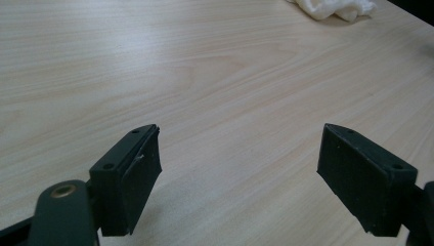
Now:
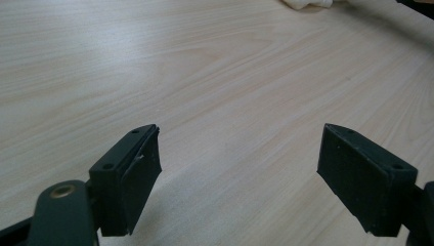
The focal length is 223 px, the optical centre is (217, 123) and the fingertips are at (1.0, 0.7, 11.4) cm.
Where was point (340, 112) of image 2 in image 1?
[363, 126]
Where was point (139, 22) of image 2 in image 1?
[171, 27]
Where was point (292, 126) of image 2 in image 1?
[315, 137]
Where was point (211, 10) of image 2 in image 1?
[238, 20]
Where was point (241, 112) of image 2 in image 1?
[265, 120]
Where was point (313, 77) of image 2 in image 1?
[336, 90]
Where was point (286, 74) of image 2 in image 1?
[310, 86]
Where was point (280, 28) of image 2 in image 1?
[305, 40]
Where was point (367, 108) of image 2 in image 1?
[391, 124]
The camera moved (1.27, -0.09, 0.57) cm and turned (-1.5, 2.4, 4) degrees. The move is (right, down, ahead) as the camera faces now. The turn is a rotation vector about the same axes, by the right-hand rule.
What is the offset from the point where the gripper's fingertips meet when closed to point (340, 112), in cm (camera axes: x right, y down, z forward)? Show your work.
In image 1: (363, 126)
Lens distortion: small
With the camera's turn undone = (363, 126) rotated by (1.5, -2.4, -4) degrees = (350, 111)
Disparity in x = 350 − 340 = 10 px
Pixels from centre = 350 − 217 = 133 px
Depth = (focal length × move right − pixels from centre × move ahead) ÷ disparity = (223 × 1.27 − 133 × 0.57) ÷ 10 = (283.21 − 75.81) ÷ 10 = 207.4 ÷ 10 = 20.7 cm
Right of the camera = (x − centre x) × depth ÷ focal length = (340 − 217) × 20.7 ÷ 223 = 11.4 cm
Down from the camera = (y − centre y) × depth ÷ focal length = (112 − 123) × 20.7 ÷ 223 = -1.0 cm
Offset = (right, down, depth) − fingertips = (11.4, -1.0, 20.7) − (1.0, 0.7, 11.4) = (10.4, -1.7, 9.3) cm
Between the fingers? no
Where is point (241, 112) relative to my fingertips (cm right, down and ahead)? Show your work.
In image 1: (265, 120)
Lens distortion: small
With the camera's turn undone = (265, 120) rotated by (1.5, -2.4, -4) degrees = (255, 111)
Disparity in x = 255 − 241 = 14 px
Pixels from centre = 255 − 217 = 38 px
Depth = (focal length × move right − pixels from centre × move ahead) ÷ disparity = (223 × 1.27 − 38 × 0.57) ÷ 14 = (283.21 − 21.66) ÷ 14 = 261.55 ÷ 14 = 18.7 cm
Right of the camera = (x − centre x) × depth ÷ focal length = (241 − 217) × 18.7 ÷ 223 = 2.0 cm
Down from the camera = (y − centre y) × depth ÷ focal length = (112 − 123) × 18.7 ÷ 223 = -0.9 cm
Offset = (right, down, depth) − fingertips = (2.0, -0.9, 18.7) − (1.0, 0.7, 11.4) = (1.0, -1.6, 7.3) cm
Between the fingers? no
